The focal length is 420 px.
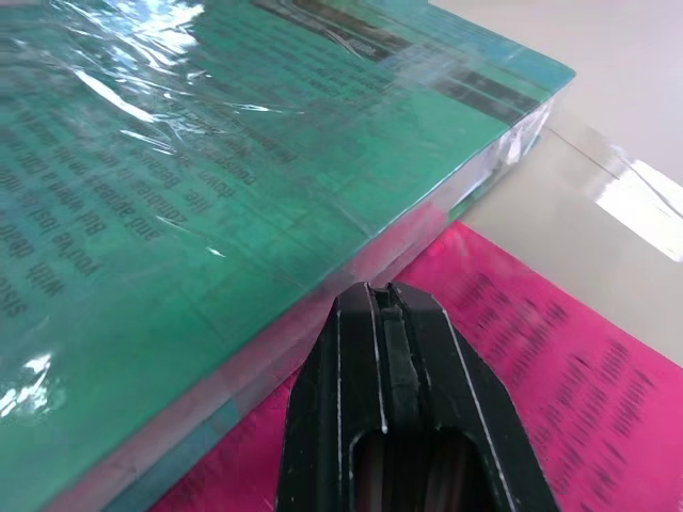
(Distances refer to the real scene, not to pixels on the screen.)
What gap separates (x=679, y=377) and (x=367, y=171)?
9.7 cm

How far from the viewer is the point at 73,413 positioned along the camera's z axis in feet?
0.224

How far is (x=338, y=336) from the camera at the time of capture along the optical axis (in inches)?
2.74

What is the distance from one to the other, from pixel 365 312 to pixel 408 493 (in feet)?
0.095

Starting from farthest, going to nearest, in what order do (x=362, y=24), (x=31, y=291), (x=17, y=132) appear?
1. (x=362, y=24)
2. (x=17, y=132)
3. (x=31, y=291)

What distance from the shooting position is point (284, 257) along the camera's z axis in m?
0.088

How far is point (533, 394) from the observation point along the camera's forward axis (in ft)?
0.332

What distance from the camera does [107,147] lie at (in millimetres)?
106

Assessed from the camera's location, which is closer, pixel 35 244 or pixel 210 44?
pixel 35 244

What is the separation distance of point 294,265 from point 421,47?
106mm

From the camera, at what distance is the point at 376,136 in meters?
0.112

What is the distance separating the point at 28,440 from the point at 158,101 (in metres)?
0.090

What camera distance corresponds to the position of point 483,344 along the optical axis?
11.1 centimetres

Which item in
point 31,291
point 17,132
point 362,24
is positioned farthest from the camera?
point 362,24

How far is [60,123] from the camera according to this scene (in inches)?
4.48

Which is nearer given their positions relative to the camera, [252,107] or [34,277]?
[34,277]

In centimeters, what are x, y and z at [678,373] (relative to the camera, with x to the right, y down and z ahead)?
(8.9, 3.1, 10.8)

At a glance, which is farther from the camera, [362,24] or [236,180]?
[362,24]

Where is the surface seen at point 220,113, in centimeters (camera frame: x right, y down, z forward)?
(-3.2, -4.0, 11.7)

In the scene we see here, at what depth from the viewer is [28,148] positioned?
0.345 ft

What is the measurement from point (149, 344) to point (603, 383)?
0.106 m

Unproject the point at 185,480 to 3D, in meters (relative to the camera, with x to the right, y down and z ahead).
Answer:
(-0.034, 0.050, 0.093)
